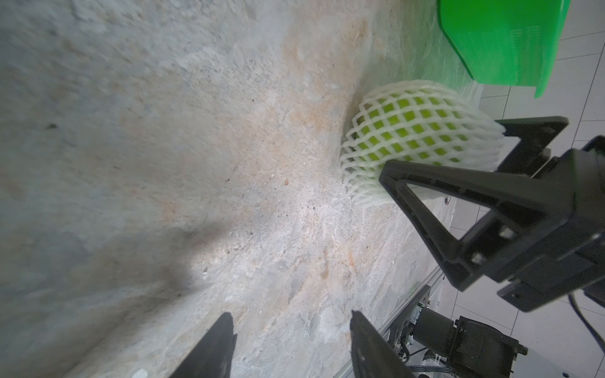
Input: Work out how far the point at (210, 309) is from the point at (303, 14). I need it in centimetres. Digits only.
Output: 15.4
Input: Report the depth value at the point at (543, 332). I need it in centimetres. Digits only.
Output: 49.8
Input: From where this photo was taken, how far away is the point at (424, 42)? I need it in centimetres. Digits only.
Output: 22.4
Input: Could you estimate how far the point at (115, 177) is from the camera? I need it in centimetres. Digits only.
Output: 7.4
Input: Estimate how far from the lens the point at (507, 256) is. I need it in centimetres. Digits only.
Output: 11.1
Input: Distance of the point at (543, 332) relative to the point at (507, 256)? I need it in centimetres. Digits only.
Output: 67.0
Input: The point at (470, 140) — depth? I need it in centimetres. Digits only.
Output: 13.4
